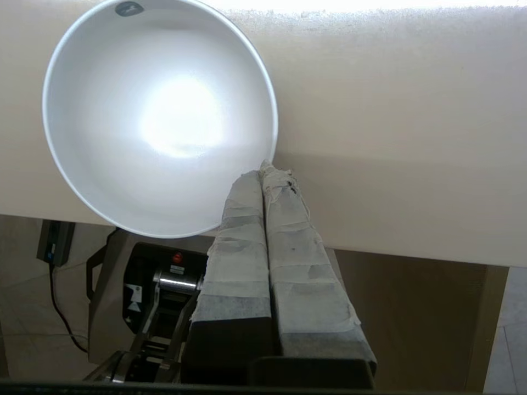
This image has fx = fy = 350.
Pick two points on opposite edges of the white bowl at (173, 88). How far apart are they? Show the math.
Physical size ≈ 11.5 cm
Opposite edges: (82, 200), (229, 21)
Size in pixels = sqrt((229 - 82)^2 + (200 - 21)^2) = 232 px
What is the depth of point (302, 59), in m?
0.21
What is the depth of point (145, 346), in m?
0.93
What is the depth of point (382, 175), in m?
0.23
